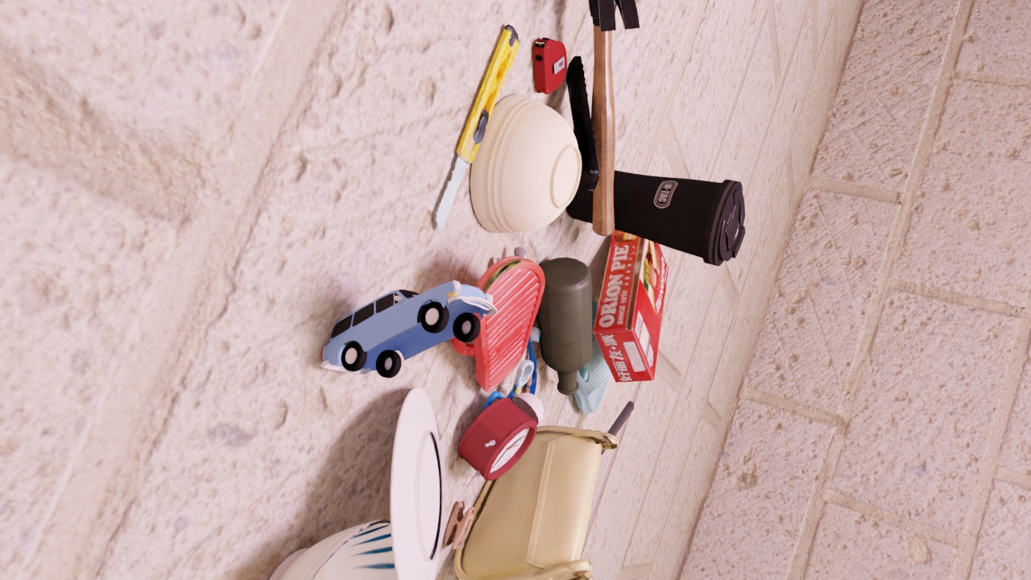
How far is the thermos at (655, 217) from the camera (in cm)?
94.3
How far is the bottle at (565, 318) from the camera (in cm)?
98.9
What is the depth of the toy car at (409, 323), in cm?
60.1
